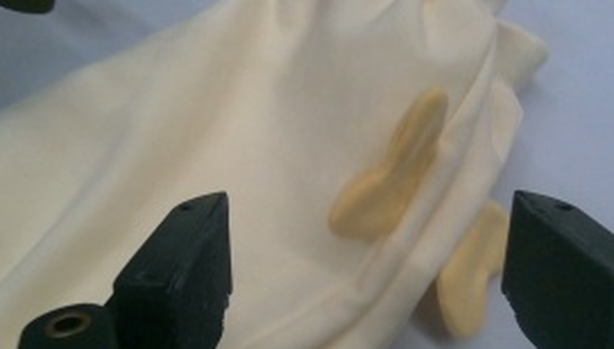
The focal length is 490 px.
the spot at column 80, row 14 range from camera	26.0 cm
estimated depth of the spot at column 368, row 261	14.7 cm
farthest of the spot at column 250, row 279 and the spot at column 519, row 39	the spot at column 519, row 39
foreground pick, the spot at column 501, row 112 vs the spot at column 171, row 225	the spot at column 171, row 225
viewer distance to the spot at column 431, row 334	15.5 cm
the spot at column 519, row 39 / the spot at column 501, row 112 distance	3.6 cm
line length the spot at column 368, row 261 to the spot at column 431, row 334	3.4 cm
